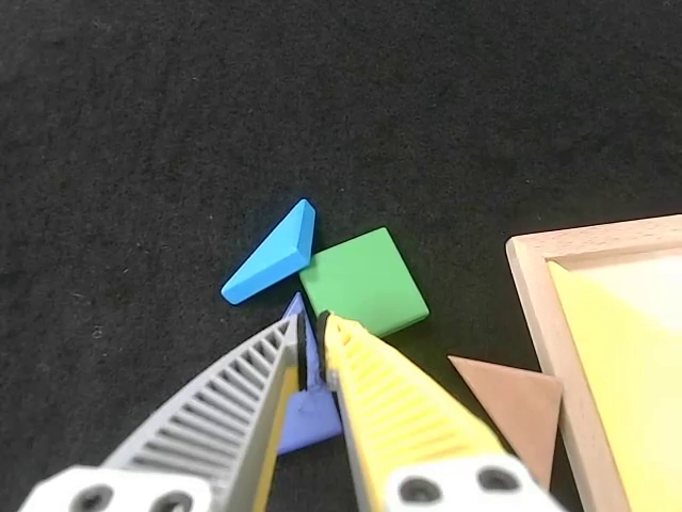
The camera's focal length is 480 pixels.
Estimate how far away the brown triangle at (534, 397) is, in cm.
16.0
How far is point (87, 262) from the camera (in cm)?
18.2
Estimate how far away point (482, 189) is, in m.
0.194
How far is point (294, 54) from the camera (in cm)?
22.2
